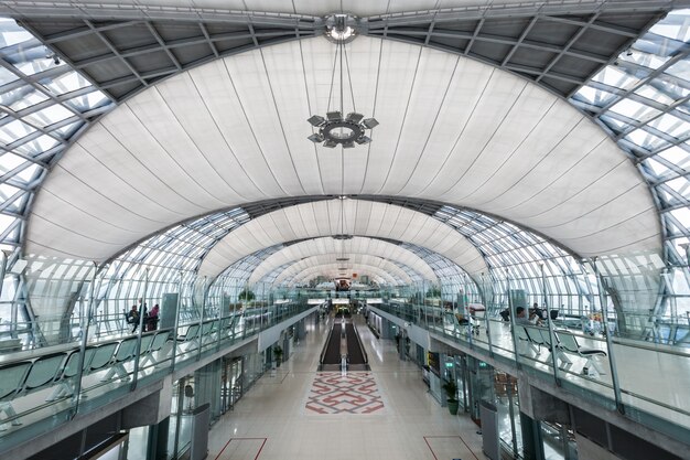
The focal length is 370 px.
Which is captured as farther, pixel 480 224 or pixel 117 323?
pixel 480 224

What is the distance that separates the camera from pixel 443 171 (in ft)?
89.0

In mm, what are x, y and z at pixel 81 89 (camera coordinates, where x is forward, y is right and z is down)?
(16969, -12072, -6401)

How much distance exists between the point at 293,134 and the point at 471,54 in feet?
35.7

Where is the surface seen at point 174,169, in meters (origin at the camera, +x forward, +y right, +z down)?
(24.94, -11.44, -4.07)

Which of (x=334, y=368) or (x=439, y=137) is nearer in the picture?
(x=439, y=137)

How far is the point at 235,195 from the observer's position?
31.5 m

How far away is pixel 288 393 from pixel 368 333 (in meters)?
38.6

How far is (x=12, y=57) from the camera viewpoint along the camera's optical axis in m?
14.1

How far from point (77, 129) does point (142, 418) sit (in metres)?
17.8

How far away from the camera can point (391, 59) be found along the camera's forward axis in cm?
1728

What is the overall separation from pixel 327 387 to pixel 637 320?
2058 centimetres

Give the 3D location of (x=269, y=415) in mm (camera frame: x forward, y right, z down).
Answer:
(18766, -3818, 9365)

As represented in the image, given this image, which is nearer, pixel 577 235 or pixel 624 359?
pixel 624 359

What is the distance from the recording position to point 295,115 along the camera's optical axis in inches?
824

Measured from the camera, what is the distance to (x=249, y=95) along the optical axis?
19.2m

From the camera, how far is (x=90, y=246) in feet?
104

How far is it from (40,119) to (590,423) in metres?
23.8

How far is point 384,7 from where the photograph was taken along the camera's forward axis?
13758 mm

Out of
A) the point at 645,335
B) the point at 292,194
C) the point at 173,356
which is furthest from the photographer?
the point at 292,194

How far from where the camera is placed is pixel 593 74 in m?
16.6

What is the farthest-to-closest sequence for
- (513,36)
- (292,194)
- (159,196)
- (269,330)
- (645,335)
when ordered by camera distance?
(292,194), (159,196), (269,330), (513,36), (645,335)

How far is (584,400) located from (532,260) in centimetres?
4327
